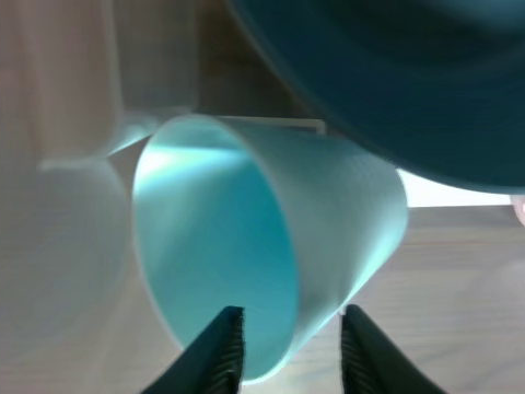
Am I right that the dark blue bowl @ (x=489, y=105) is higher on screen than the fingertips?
Yes.
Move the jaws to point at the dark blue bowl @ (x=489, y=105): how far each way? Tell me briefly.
7.0 cm right and 4.8 cm up.
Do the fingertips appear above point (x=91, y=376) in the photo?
Yes.
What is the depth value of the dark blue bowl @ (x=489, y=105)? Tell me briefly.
11.8 cm from the camera.
